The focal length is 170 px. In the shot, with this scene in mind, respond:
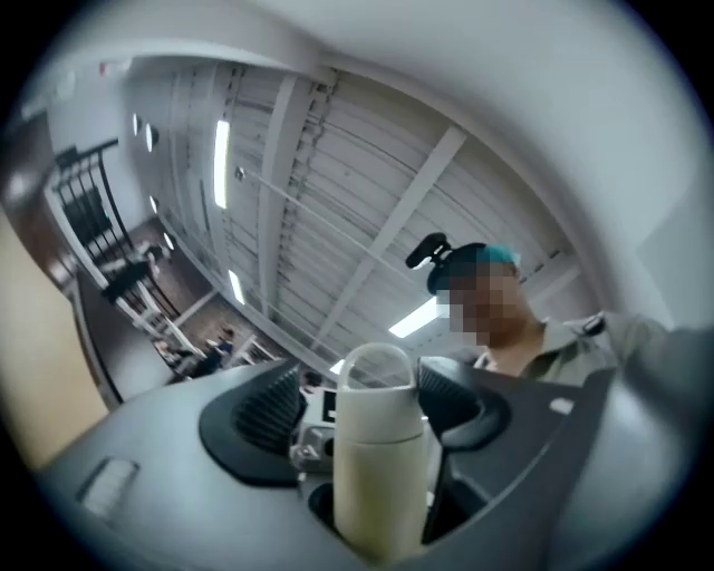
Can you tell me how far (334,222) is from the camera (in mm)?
2014

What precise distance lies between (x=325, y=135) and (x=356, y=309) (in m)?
2.494

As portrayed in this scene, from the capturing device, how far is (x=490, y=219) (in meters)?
1.280

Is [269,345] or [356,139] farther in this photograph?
[269,345]

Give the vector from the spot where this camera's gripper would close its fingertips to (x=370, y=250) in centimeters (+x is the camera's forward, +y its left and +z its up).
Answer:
(159.8, -12.4, 36.0)

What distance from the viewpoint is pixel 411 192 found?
1243 mm

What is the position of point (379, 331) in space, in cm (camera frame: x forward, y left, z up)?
(297.7, -39.7, -94.5)

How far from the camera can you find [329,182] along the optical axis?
1.727m

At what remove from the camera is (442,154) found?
994 mm

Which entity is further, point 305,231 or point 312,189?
point 305,231

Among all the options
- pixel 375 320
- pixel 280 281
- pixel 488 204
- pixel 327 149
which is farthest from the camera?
pixel 280 281

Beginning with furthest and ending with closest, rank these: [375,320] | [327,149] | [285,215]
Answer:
[375,320] → [285,215] → [327,149]

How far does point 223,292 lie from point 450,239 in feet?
18.485

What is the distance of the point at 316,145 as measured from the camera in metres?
1.511

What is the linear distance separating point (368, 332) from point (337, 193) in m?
2.463

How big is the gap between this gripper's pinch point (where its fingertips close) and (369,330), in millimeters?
3112

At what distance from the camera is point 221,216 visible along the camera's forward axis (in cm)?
304.5

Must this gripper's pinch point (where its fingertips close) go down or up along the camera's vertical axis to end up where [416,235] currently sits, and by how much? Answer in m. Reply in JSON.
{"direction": "up", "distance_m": 0.519}

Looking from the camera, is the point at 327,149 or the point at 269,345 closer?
the point at 327,149

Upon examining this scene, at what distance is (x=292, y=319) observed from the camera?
4.230m

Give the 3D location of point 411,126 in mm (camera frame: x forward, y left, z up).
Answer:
(1111, -455, 1321)

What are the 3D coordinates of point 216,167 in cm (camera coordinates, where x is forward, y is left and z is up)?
(148.6, 175.1, 139.8)

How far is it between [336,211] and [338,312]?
153.7 centimetres

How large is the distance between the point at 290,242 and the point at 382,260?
168.9 centimetres

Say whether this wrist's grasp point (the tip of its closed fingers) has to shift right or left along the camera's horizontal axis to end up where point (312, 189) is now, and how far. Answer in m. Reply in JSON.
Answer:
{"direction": "left", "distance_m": 0.552}

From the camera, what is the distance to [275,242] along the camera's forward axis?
98.99 inches

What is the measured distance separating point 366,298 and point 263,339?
3303mm
